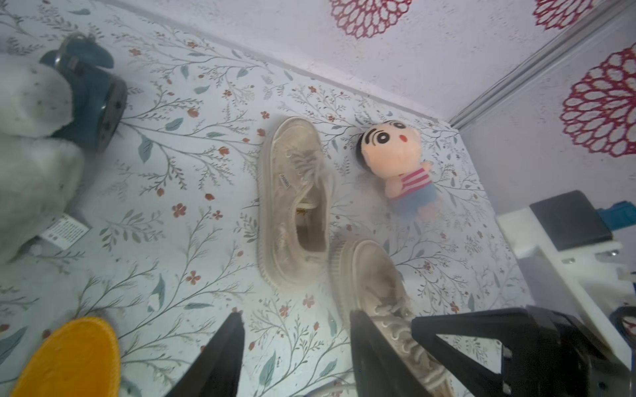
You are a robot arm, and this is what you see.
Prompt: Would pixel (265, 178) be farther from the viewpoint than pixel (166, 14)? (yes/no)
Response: No.

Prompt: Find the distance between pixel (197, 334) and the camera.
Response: 22.8 cm.

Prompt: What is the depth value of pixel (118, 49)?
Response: 32.7 cm.

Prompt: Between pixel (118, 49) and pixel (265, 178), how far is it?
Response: 28.5 cm.

